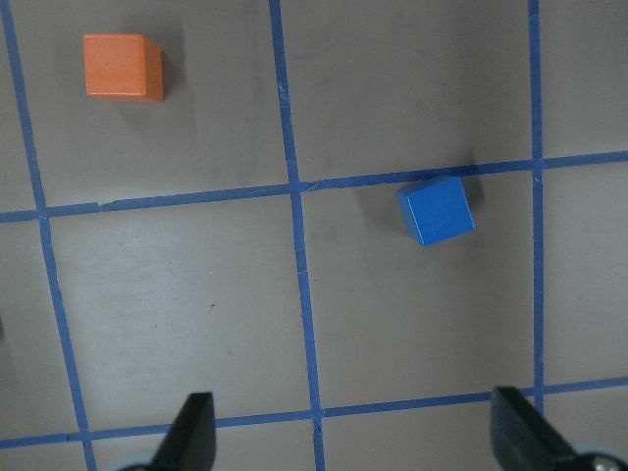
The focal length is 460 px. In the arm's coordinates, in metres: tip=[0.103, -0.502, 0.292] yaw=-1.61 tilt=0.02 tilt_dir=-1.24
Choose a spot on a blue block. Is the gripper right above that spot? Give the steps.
Blue block: pixel (435, 206)
Spot straight below the gripper: (322, 263)
Offset right in the picture ~ 0.097 m
Offset up in the picture ~ 0.057 m
Picture right, in the arm's axes = (cos(yaw), sin(yaw)) = (cos(-1.61), sin(-1.61)) = (-0.039, -0.999)
Picture up, in the arm's axes = (-sin(yaw), cos(yaw)) = (0.999, -0.039)
Move = offset right * picture right + offset up * picture up = 0.097 * (-0.039, -0.999) + 0.057 * (0.999, -0.039) = (0.053, -0.099) m
Target = tip + move = (0.103, -0.502) + (0.053, -0.099) = (0.156, -0.601) m
Distance to move = sqrt(0.053**2 + (-0.099)**2) = 0.112 m
Lined up (within 0.02 m)? 0.112 >= 0.02, so no
